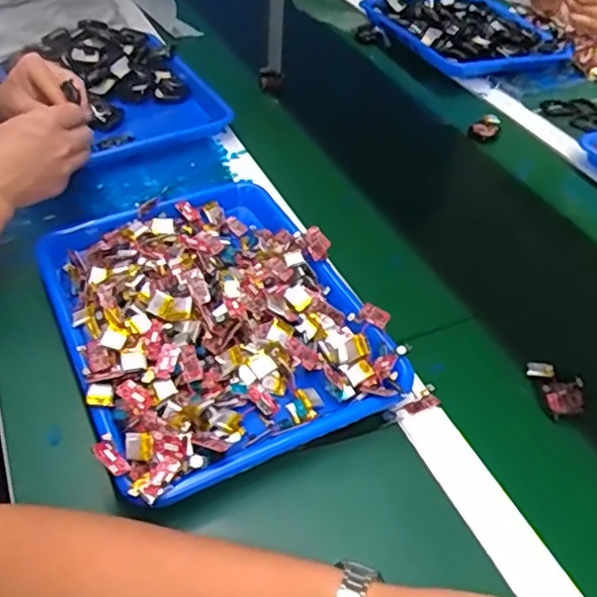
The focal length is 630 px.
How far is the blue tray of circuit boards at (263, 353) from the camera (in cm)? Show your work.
Edges: (94, 448), (386, 320)
Actual size ~ 29.2 cm
Apparent size = sqrt((386 - 94)**2 + (448 - 320)**2) = 319 px
Distance from the camera = focal length * actual size / apparent size = 630 * 29.2 / 319 = 57.7 cm
